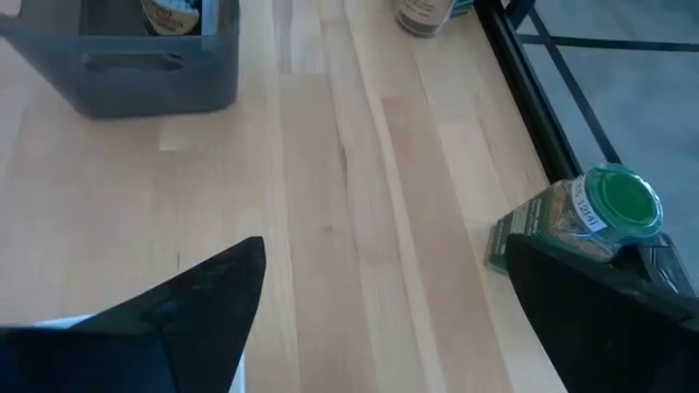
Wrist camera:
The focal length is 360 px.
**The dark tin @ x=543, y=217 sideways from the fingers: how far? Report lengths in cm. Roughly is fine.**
right: 11 centimetres

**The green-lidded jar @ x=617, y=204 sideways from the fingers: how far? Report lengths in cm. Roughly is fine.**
right: 13 centimetres

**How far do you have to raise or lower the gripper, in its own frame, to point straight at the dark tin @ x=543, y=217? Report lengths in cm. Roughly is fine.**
down: 4 centimetres

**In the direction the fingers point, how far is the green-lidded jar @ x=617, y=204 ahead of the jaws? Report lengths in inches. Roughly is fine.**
3 inches

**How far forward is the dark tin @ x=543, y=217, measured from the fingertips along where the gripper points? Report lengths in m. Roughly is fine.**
0.11 metres

